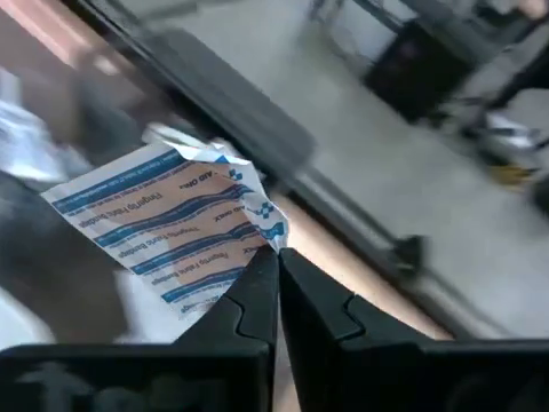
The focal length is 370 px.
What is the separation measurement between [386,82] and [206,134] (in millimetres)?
2242

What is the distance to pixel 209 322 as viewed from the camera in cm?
6.5

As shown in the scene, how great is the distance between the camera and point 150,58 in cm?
38.7

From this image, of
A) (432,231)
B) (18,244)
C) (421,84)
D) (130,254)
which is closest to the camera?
(130,254)

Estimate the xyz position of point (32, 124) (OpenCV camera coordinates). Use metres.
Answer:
(-0.194, -0.066, 0.285)

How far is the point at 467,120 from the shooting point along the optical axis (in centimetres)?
262.1

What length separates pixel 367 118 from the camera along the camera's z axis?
228.0 centimetres

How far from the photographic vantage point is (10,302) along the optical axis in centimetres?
24.1

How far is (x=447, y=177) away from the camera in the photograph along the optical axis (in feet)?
7.452

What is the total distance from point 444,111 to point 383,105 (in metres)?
0.461

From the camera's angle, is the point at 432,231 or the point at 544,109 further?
the point at 544,109

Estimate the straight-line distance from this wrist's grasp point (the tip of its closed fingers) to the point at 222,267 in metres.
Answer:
0.024

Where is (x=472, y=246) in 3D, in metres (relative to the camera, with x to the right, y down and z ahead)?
(1.026, 0.211, 2.002)

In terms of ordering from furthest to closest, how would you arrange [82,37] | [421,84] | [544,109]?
[544,109], [421,84], [82,37]

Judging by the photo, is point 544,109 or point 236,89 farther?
point 544,109

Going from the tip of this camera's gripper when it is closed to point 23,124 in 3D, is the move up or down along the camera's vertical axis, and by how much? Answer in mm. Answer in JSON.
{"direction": "up", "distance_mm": 83}

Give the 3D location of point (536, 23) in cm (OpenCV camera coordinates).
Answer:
(152.6, -106.5, 226.6)

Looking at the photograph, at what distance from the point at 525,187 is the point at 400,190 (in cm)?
116.2

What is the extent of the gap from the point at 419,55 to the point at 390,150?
1.933 ft

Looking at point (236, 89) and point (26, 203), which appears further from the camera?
point (236, 89)

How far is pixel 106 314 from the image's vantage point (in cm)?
26.8

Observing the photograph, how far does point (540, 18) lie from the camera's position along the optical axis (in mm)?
2250

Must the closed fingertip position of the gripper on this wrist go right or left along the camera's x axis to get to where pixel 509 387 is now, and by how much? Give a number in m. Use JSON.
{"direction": "right", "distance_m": 0.020}

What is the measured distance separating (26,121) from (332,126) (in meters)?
1.889

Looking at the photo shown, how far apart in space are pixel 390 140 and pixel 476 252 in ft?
2.508

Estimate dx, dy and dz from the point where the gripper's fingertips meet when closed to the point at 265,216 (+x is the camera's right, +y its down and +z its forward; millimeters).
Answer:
(-6, -15, 3)

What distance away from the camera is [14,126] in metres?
0.270
